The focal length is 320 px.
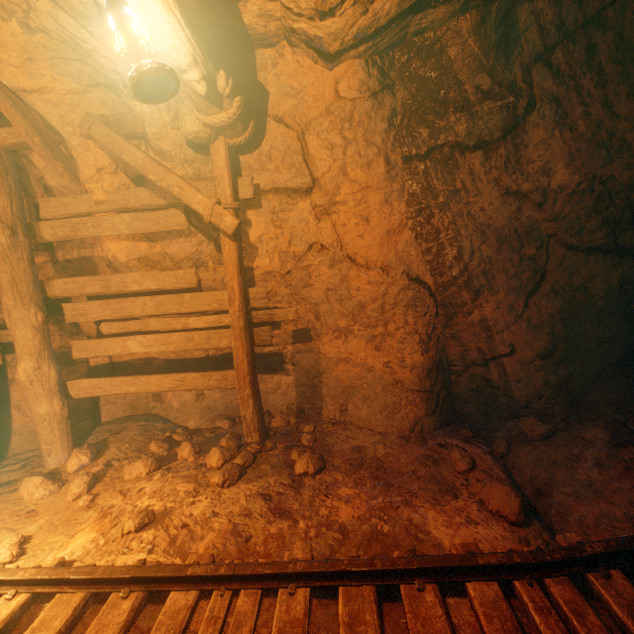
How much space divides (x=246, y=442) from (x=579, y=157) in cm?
509

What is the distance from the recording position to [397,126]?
3.71m

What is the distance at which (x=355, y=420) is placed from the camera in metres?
4.21

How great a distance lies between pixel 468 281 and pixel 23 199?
549 centimetres

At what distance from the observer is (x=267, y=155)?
391 cm

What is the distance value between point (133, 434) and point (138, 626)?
287 centimetres

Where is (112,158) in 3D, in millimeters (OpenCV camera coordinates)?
(-2341, -1819, 3627)

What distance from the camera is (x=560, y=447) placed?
10.5 feet

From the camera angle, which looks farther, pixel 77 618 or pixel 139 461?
pixel 139 461

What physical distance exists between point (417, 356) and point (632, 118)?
11.5ft

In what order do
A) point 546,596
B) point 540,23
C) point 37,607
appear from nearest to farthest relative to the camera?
point 546,596
point 37,607
point 540,23

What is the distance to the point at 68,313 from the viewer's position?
4078mm

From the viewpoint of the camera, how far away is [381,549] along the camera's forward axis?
8.45ft

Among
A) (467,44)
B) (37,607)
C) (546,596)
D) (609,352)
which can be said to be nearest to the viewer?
(546,596)

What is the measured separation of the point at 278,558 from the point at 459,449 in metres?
2.08

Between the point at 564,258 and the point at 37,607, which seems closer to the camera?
the point at 37,607

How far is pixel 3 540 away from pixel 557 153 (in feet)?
22.8

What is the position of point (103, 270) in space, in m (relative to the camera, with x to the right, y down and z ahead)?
(-2.97, -0.64, 4.41)

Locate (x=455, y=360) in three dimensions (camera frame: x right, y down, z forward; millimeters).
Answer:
(1843, 575, 4227)

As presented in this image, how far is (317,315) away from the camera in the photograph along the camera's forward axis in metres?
4.40

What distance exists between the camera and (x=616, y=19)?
10.8 feet

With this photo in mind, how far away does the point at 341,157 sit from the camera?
12.3 ft

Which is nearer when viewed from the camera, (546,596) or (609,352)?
(546,596)
